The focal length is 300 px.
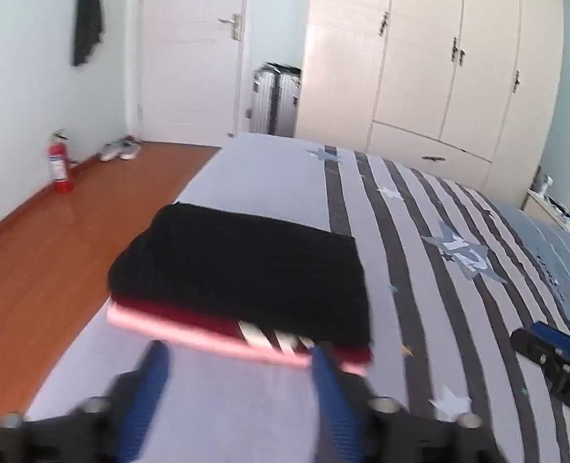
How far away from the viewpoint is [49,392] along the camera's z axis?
0.203 meters

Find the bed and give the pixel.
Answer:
(421, 219)

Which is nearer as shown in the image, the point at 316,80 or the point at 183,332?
the point at 183,332

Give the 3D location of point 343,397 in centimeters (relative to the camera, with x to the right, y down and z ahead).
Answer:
(2.0, 5.0, 8.2)

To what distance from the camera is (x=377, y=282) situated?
43.4 cm

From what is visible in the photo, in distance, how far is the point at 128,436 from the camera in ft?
0.202

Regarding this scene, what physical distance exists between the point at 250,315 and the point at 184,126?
80.65 inches

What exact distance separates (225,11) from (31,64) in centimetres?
121.9

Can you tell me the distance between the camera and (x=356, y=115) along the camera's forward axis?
4.694ft

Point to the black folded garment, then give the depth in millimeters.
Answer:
(244, 273), 325 millimeters

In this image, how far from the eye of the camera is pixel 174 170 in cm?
169.5

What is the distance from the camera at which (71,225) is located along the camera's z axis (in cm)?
114.0

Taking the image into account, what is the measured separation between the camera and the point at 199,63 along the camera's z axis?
5.839 feet

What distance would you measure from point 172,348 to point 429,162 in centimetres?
159.8

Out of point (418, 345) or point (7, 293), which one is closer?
point (418, 345)

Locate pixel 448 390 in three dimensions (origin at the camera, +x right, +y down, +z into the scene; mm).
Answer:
(204, 179, 289)

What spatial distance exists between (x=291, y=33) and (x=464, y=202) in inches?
59.38

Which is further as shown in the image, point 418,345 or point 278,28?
point 278,28

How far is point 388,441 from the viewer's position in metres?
0.060
